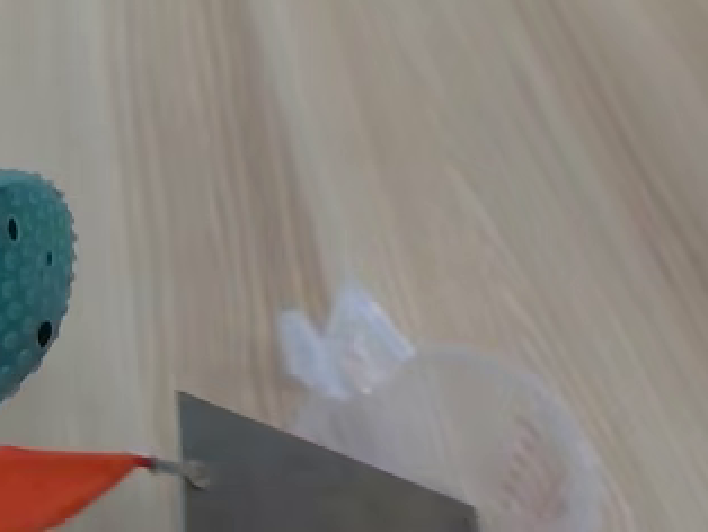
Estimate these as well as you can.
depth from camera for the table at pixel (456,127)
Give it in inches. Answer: 18.3 in
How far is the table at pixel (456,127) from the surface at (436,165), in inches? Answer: 1.2 in
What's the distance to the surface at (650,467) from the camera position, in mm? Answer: 356 mm
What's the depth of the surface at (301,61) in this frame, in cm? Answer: 48.6 cm
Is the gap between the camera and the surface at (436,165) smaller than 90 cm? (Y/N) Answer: Y
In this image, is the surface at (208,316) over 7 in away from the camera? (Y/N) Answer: Y
